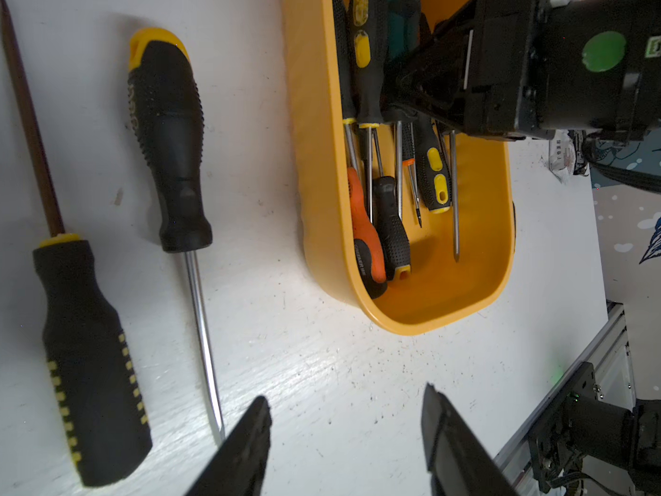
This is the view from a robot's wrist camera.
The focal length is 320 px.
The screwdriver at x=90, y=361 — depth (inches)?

4.7 inches

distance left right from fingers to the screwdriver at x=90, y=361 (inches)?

Left 3.8 inches

